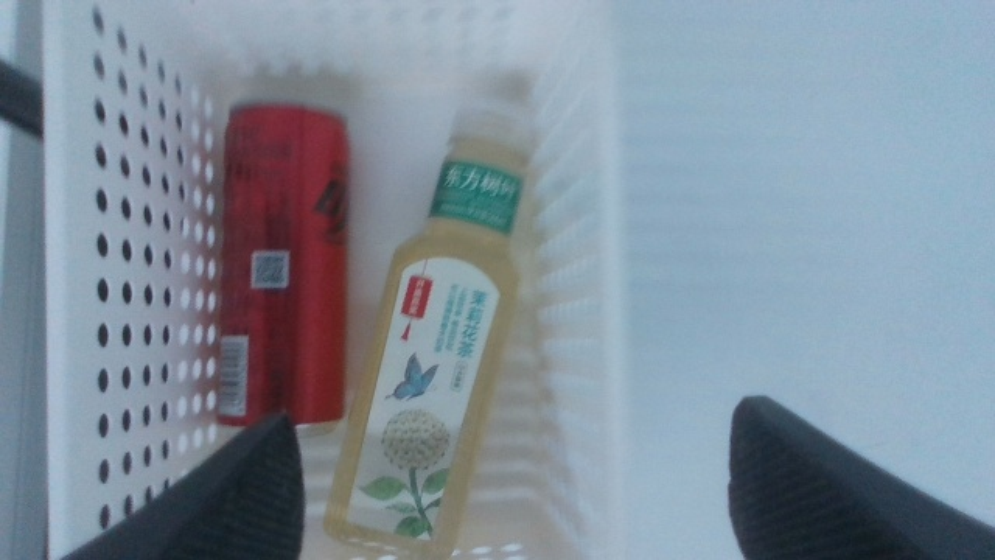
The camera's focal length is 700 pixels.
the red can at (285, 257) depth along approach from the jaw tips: 18.7 cm.
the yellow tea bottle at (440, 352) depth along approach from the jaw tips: 15.6 cm.
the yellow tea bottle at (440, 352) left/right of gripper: Left.
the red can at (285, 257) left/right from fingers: 9.5 cm to the left.
